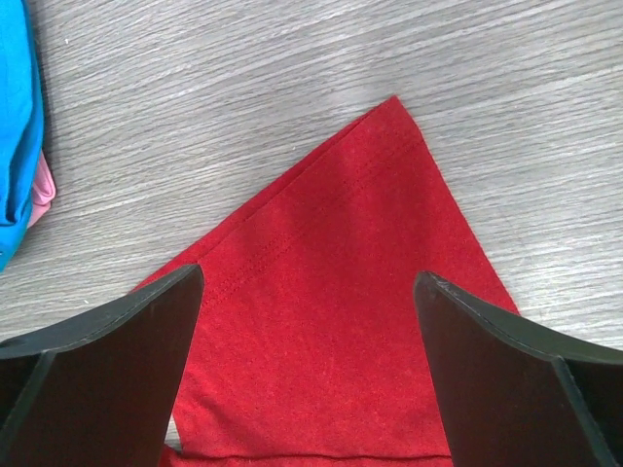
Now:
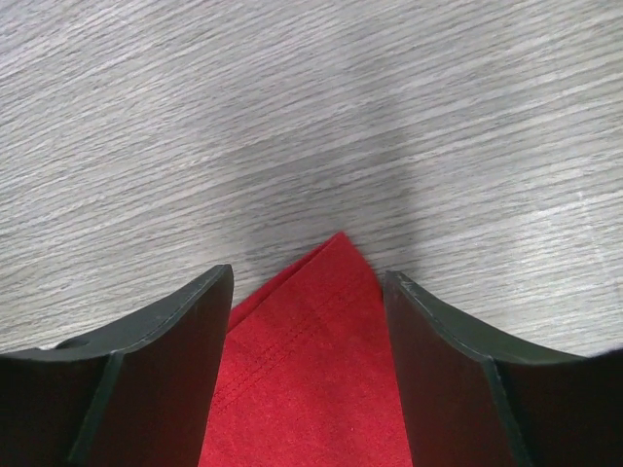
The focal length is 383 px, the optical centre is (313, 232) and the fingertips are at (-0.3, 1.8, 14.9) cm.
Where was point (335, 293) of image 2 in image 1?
[381, 151]
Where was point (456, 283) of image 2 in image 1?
[495, 142]
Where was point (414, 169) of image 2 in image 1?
[466, 41]
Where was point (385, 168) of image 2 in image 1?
[442, 40]
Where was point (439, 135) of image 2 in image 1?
[490, 11]
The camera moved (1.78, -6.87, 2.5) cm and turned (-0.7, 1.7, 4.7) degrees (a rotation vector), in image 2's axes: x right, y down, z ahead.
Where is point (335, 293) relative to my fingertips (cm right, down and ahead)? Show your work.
Same point in image 1: (381, 151)
Lens distortion: small
Corrected for the turn = (381, 151) rotated by (0.7, -1.7, -4.7) degrees = (362, 142)
Shift in y = 142 − 293 = -151 px
Pixels from centre = 142 − 232 = -90 px
Depth = (focal length × move down − pixels from centre × move ahead) / shift = (383 × (-6.87) − (-90) × 2.5) / (-151) = (-2631.21 − (-225)) / (-151) = -2406.21 / (-151) = 15.9 cm
Right of the camera = (x − centre x) × depth / focal length = (335 − 313) × 15.9 / 383 = 0.9 cm
Down from the camera = (y − centre y) × depth / focal length = (293 − 232) × 15.9 / 383 = 2.5 cm
Offset = (right, down, depth) − fingertips = (0.9, 2.5, 15.9) − (-0.3, 1.8, 14.9) = (1.2, 0.7, 1.0) cm
If I closed now, would that point be between the fingertips? maybe
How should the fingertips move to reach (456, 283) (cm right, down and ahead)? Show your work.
Same point in image 1: (495, 142)
Lens distortion: small
Corrected for the turn = (495, 142) rotated by (0.7, -1.7, -4.7) degrees = (474, 124)
Shift in y = 124 − 283 = -159 px
Pixels from centre = 124 − 232 = -108 px
Depth = (focal length × move down − pixels from centre × move ahead) / shift = (383 × (-6.87) − (-108) × 2.5) / (-159) = (-2631.21 − (-270)) / (-159) = -2361.21 / (-159) = 14.9 cm
Right of the camera = (x − centre x) × depth / focal length = (456 − 313) × 14.9 / 383 = 5.6 cm
Down from the camera = (y − centre y) × depth / focal length = (283 − 232) × 14.9 / 383 = 2.0 cm
Offset = (right, down, depth) − fingertips = (5.6, 2.0, 14.9) − (-0.3, 1.8, 14.9) = (5.9, 0.2, 0.0) cm
If I closed now, would that point be between the fingertips? no
